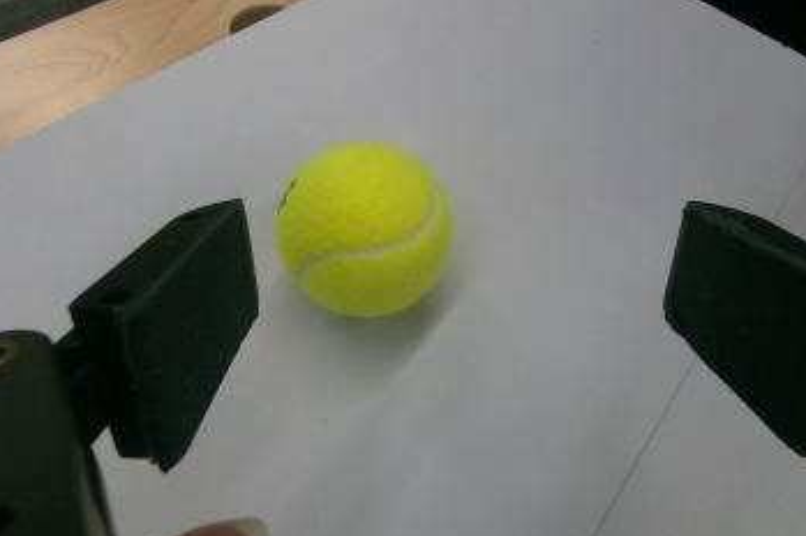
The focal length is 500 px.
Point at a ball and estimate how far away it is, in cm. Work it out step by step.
Pixel: (363, 227)
Opposite edges: (275, 229), (451, 229)
Span in pixels = 451 − 275 = 176 px
Actual span ≈ 6.2 cm
Distance = focal length × actual span / span in pixels = 500 × 6.2 / 176 = 17.6 cm
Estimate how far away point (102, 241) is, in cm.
21.2
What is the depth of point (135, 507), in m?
0.163
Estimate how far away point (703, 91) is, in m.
0.319
